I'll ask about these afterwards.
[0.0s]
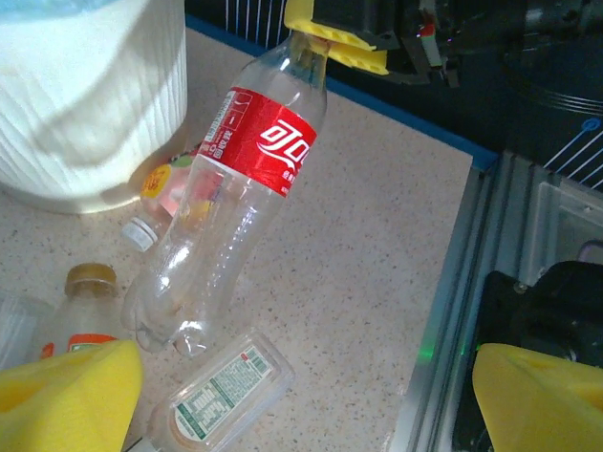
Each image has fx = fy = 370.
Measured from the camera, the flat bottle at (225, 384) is eleven inches away.
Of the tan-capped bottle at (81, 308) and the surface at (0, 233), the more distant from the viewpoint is the surface at (0, 233).
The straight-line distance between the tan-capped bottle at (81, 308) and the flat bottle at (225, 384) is five inches.
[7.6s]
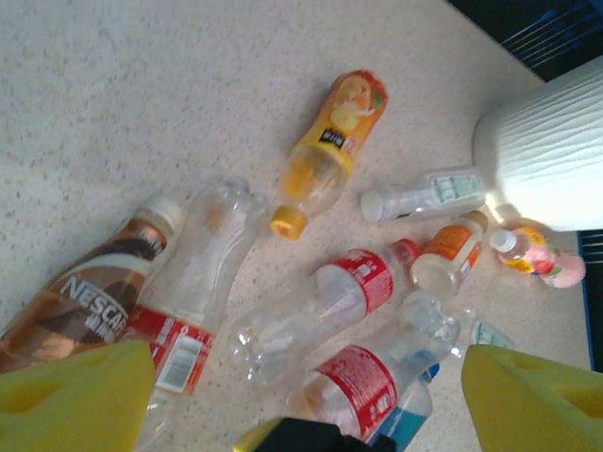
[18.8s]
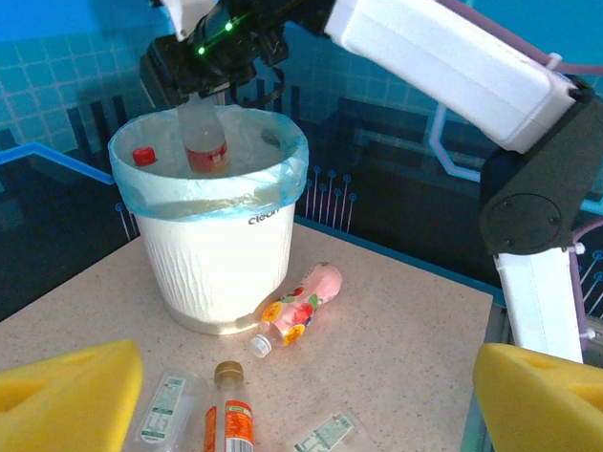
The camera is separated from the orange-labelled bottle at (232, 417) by seventeen inches.
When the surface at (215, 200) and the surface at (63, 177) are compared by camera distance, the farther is the surface at (63, 177).
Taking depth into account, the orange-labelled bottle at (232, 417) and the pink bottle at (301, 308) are eight inches apart.
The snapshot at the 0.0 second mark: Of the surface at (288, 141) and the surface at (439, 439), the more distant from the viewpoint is the surface at (439, 439).
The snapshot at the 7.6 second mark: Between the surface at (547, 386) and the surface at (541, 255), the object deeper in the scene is the surface at (541, 255).
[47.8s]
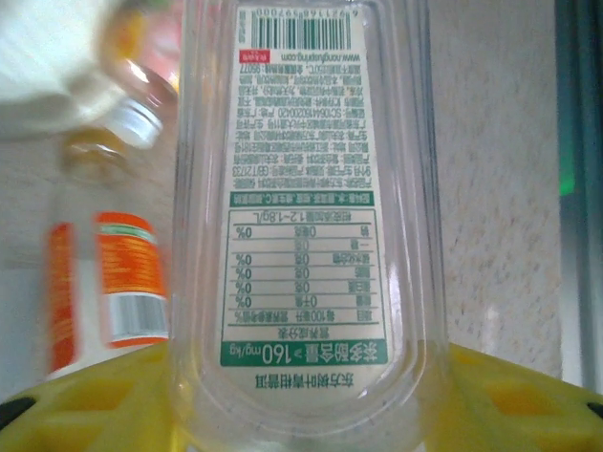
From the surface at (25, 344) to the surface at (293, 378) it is ten inches.
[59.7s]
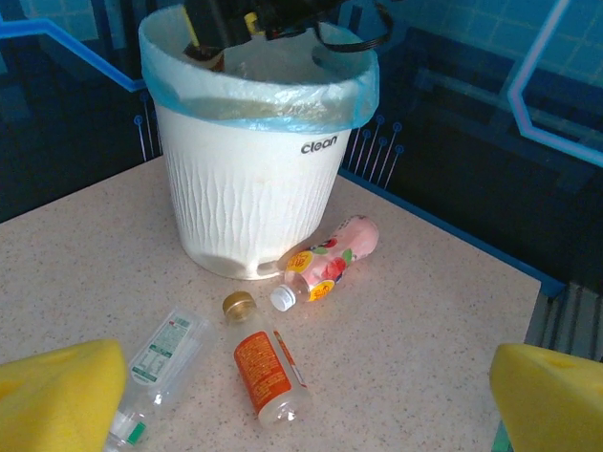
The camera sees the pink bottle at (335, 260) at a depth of twenty inches.
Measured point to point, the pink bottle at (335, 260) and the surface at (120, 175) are seventeen inches apart.
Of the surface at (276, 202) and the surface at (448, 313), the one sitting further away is the surface at (448, 313).
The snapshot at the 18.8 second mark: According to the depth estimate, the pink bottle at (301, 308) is twenty-three inches from the camera.
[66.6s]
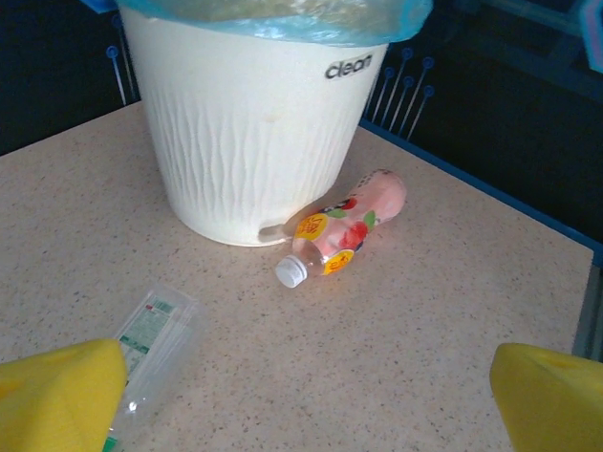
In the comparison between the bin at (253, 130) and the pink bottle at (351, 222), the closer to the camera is the bin.
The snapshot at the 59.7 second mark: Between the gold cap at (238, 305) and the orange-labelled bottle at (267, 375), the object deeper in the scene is the gold cap.
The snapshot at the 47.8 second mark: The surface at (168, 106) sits ten inches from the camera.
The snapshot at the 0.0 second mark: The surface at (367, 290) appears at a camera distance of sixteen inches.
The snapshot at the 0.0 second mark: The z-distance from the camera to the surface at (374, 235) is seventeen inches.
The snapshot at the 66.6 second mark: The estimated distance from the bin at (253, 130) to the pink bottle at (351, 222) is six inches.
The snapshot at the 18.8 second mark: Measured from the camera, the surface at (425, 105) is twenty-five inches away.
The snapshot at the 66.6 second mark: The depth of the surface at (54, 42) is nineteen inches.
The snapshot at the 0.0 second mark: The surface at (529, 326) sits eleven inches from the camera.
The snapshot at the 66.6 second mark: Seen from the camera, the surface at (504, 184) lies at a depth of twenty-four inches.
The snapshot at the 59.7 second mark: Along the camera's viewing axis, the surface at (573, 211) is twenty-three inches out.
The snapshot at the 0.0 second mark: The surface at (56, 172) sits thirteen inches from the camera.
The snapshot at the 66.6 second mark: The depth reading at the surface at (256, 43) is ten inches.
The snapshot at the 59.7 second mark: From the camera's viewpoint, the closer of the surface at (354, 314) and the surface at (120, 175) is the surface at (354, 314).
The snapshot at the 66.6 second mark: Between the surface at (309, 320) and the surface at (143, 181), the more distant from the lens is the surface at (143, 181).
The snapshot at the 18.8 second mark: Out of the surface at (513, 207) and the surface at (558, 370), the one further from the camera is the surface at (513, 207).
